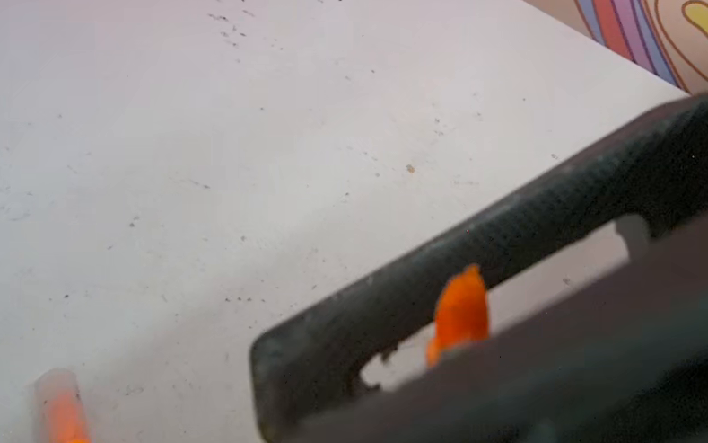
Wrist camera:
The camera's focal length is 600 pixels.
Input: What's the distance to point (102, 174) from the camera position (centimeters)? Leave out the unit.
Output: 40.5
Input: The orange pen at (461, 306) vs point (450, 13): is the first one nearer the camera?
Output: yes
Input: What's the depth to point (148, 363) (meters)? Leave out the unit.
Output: 0.321
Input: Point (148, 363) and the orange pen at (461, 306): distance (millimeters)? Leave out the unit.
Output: 274
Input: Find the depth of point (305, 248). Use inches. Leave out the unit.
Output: 15.0
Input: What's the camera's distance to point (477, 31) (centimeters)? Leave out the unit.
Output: 59.0
